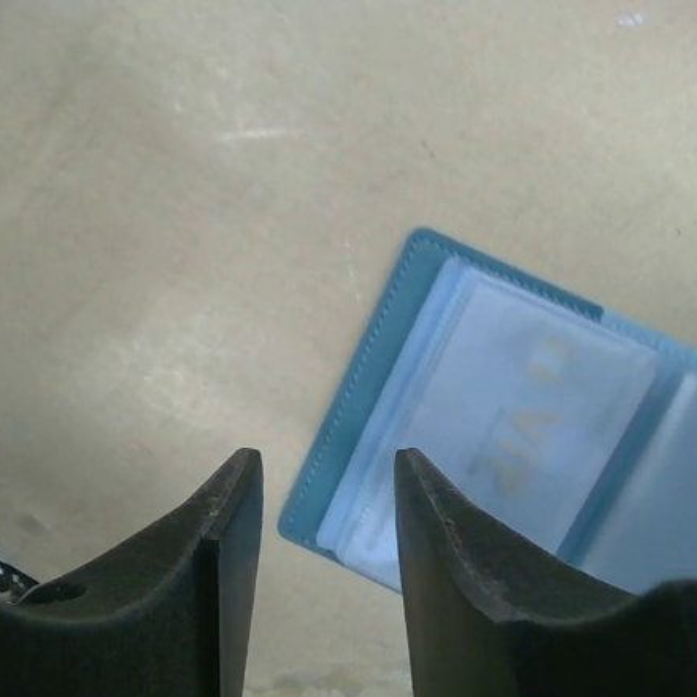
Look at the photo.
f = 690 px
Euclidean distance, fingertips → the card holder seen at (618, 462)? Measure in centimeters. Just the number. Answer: 9.9
